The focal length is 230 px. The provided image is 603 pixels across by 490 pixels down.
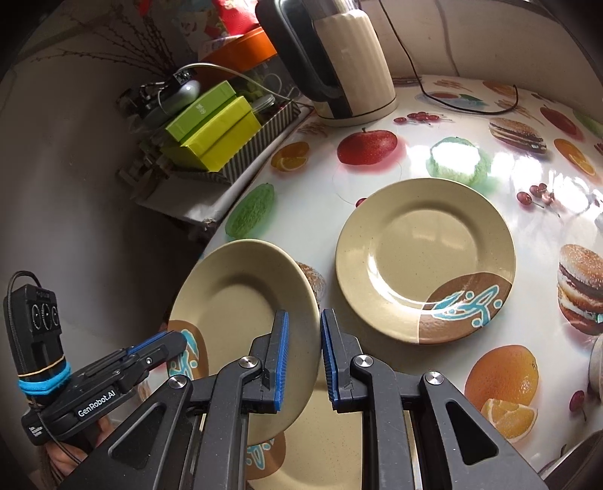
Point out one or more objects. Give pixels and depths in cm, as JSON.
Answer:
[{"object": "cream kettle", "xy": [351, 64], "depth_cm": 22.6}]

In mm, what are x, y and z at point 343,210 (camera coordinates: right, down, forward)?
(44, -47, 233)

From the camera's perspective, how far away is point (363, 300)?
161 mm

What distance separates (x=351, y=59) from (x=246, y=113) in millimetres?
229

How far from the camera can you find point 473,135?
203mm

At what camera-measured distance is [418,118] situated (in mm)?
259

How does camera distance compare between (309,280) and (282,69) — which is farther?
(282,69)

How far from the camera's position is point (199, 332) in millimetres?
170

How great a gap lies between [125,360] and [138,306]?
95.9 centimetres

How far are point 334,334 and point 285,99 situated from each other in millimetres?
503

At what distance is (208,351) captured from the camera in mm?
159

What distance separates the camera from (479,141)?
0.194 metres

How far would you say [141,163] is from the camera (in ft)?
2.348

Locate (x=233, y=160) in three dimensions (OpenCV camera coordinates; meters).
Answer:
(-0.114, -0.161, 0.359)

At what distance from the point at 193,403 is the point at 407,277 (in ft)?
0.522

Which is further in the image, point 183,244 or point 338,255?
point 183,244

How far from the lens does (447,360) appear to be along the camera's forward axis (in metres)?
0.125

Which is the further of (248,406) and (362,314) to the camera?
(362,314)
